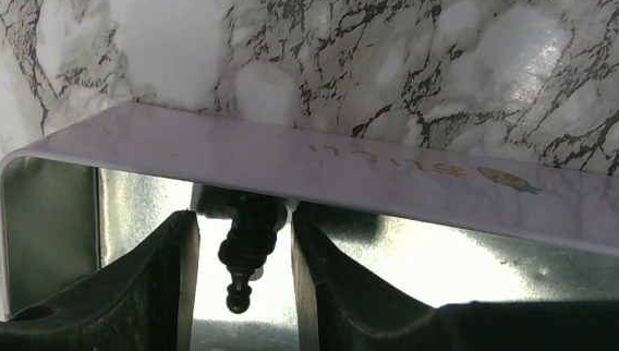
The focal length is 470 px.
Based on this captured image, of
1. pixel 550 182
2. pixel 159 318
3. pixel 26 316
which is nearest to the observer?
pixel 26 316

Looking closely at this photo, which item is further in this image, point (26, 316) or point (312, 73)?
point (312, 73)

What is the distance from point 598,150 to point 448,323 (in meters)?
0.126

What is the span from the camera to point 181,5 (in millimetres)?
135

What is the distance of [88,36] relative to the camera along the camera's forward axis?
5.54 inches

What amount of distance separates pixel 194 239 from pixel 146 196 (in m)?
0.035

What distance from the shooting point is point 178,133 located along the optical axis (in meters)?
0.125

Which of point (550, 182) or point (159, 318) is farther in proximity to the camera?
point (550, 182)

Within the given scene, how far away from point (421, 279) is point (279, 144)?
6.6 centimetres

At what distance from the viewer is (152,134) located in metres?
0.121

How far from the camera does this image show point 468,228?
0.099 metres

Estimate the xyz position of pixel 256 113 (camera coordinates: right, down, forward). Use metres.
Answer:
(-0.017, -0.019, 0.144)

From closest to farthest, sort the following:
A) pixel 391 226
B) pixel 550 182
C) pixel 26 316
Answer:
pixel 26 316
pixel 550 182
pixel 391 226

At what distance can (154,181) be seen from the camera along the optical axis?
15.4cm

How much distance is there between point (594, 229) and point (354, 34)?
0.074m

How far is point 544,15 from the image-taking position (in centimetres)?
12.7

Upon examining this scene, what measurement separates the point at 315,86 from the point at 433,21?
36mm

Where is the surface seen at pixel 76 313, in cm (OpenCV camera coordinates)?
(-3.6, 2.1, 7.0)

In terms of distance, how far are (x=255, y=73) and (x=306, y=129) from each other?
2.3 cm

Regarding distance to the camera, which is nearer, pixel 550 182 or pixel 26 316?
pixel 26 316

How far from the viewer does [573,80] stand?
0.132 metres

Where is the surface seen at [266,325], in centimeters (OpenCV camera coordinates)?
(-1.6, 5.4, 17.0)

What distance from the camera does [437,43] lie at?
13.2 centimetres
